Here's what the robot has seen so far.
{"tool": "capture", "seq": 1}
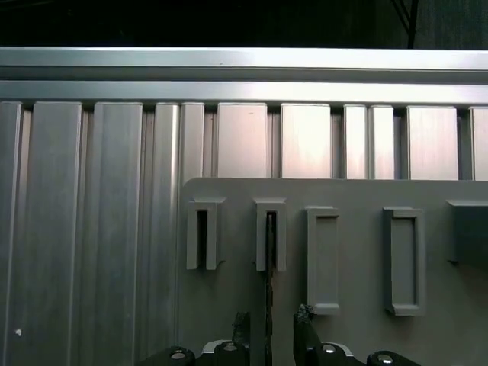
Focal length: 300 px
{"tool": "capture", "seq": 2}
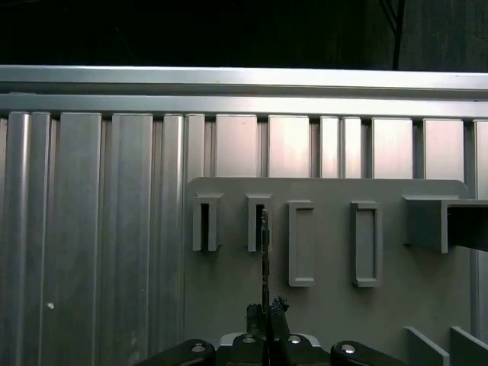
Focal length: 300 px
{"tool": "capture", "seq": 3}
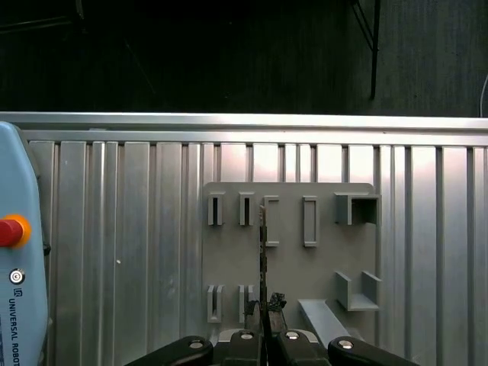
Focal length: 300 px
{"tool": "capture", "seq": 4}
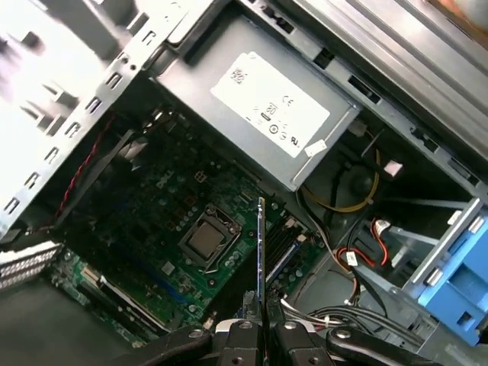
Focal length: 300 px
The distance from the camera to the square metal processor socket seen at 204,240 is 35.6 cm.
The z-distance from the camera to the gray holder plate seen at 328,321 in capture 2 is 21.8 cm.
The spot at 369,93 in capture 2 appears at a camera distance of 23.3 cm.
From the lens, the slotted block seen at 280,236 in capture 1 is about 15.9 cm away.
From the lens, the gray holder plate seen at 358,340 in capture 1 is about 17.6 cm away.
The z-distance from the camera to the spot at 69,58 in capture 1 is 19.0 cm.
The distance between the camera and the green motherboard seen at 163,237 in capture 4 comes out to 36.2 cm.
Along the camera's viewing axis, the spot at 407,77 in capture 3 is 121.5 cm out.
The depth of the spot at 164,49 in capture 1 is 19.1 cm.
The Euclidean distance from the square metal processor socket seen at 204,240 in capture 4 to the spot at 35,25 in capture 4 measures 33.4 cm.
